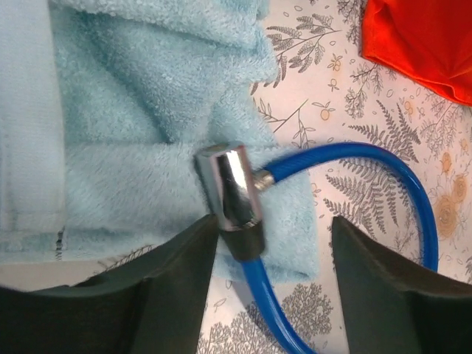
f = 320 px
Relative to the jaws, the side-to-side position of the light blue towel at (113, 110) is 7.4 centimeters left.
The approach-axis offset between the TCP and the light blue towel at (113, 110) is 3.5 centimeters.
